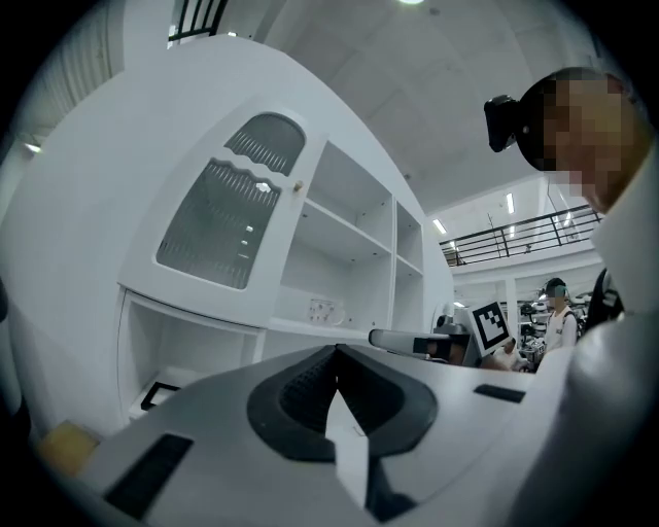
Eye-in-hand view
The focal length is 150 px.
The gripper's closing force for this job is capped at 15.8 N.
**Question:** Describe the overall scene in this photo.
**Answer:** A fisheye view looks past a dark gripper toward a white cabinet with a glass-paned door and mostly empty shelves. A person wearing a black device on their head leans in on the right, and another person stands farther back. The setting is a large, bright indoor space with a railed upper level.

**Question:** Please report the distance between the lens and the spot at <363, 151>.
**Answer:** 109.7 cm.

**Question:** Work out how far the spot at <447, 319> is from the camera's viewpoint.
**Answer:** 20.3 cm.

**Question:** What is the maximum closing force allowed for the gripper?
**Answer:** 15.8 N

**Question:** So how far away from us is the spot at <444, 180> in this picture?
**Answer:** 343.8 cm.

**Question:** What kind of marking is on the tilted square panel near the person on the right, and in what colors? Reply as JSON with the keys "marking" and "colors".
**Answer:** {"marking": "blocky square fiducial marker", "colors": ["black", "white"]}

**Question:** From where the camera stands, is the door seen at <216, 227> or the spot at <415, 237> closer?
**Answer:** The door seen at <216, 227>.

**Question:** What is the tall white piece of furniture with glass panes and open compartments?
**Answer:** A cabinet with shelves

